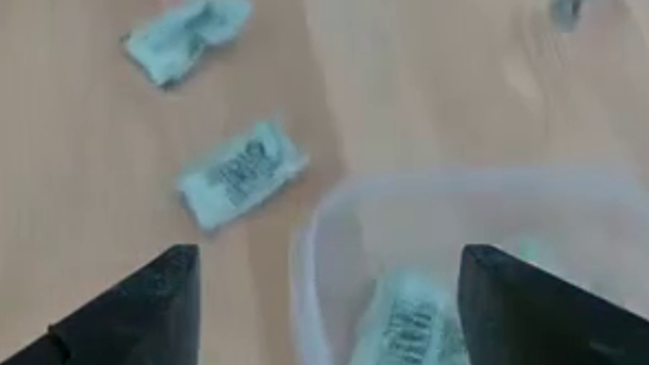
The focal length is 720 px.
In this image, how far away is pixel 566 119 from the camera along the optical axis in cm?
34.8

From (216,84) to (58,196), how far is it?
86mm

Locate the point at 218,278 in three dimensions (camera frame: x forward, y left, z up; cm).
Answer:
(26.6, 4.0, -3.6)

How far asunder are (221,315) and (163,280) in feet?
0.570

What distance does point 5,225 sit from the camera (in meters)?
0.256

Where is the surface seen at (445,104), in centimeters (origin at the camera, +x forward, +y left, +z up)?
(33.6, -5.5, 3.7)

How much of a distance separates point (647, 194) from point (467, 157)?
0.085 metres

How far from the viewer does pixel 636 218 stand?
1.072 feet

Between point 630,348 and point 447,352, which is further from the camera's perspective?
point 447,352

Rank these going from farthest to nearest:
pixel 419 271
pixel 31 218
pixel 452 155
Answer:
1. pixel 452 155
2. pixel 419 271
3. pixel 31 218

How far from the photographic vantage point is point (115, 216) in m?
0.269

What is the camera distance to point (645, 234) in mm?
324

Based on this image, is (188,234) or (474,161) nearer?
(188,234)

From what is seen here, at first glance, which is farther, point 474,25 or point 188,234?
point 474,25

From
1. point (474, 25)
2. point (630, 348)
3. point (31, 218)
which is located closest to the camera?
point (630, 348)

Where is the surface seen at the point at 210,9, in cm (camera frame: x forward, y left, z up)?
(32.2, 5.3, 8.0)

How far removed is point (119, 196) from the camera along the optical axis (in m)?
0.273

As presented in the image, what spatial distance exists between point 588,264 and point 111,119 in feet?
0.682

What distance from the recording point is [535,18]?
0.381m

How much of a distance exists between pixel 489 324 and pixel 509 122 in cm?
25.4

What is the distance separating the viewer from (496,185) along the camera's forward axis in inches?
12.53

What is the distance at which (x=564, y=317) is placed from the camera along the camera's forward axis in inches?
3.25

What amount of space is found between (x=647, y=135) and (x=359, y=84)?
14.2 centimetres
